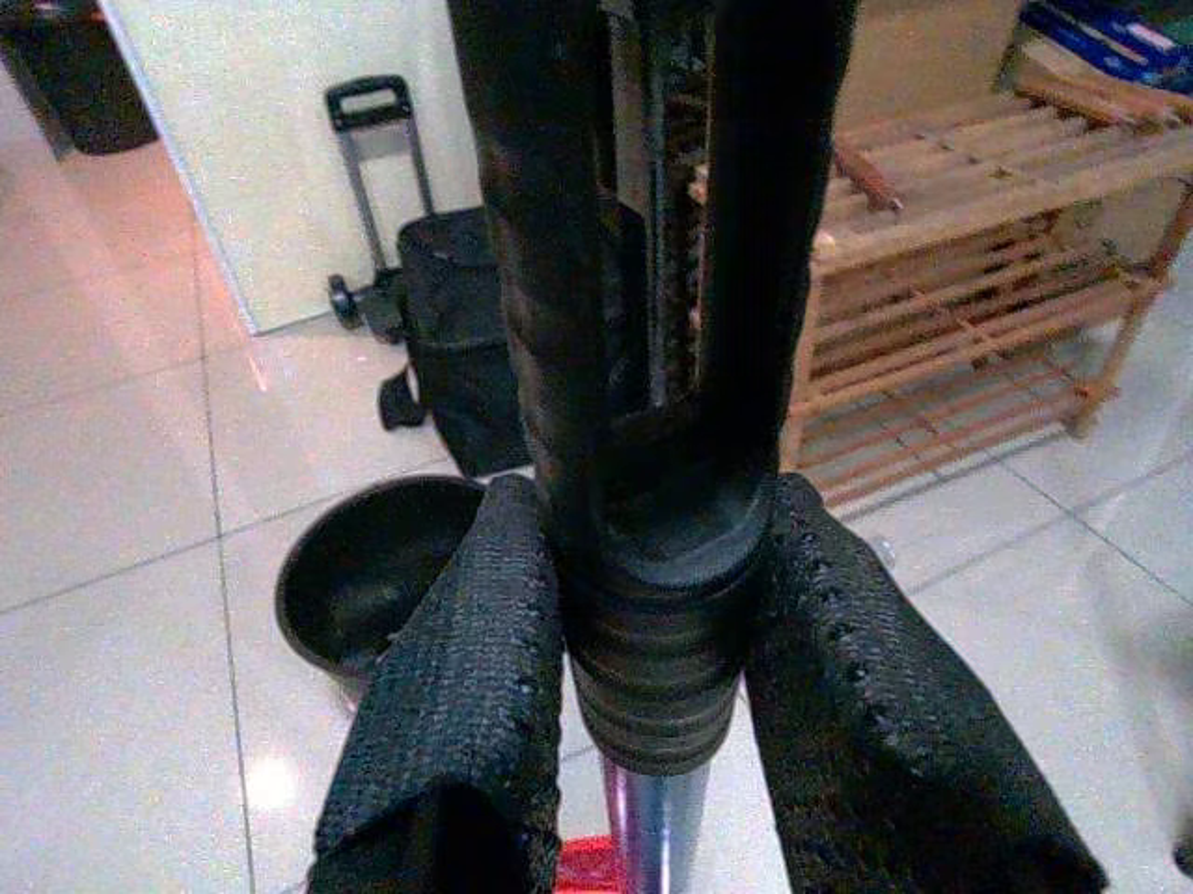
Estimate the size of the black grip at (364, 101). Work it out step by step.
Real size ≈ 14.0 cm
Opposite edges: (329, 109), (409, 93)
Apparent size = √((409 - 329)² + (109 - 93)²) = 82 px
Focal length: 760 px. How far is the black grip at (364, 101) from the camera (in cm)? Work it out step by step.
Depth = focal length × real size / apparent size = 760 × 14.0 / 82 = 129.8 cm
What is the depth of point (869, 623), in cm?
6.7
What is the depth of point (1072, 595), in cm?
90.4
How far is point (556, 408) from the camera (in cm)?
6.5
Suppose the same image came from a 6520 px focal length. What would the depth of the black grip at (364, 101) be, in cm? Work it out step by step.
Depth = focal length × real size / apparent size = 6520 × 14.0 / 82 = 1113.2 cm
